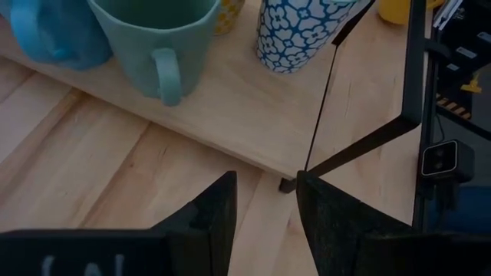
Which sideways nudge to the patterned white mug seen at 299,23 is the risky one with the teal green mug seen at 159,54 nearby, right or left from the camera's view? Left.
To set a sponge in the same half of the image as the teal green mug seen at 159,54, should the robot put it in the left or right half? Left.
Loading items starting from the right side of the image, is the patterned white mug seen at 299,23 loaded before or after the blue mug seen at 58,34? Before.
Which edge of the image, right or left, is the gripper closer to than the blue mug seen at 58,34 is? Right.
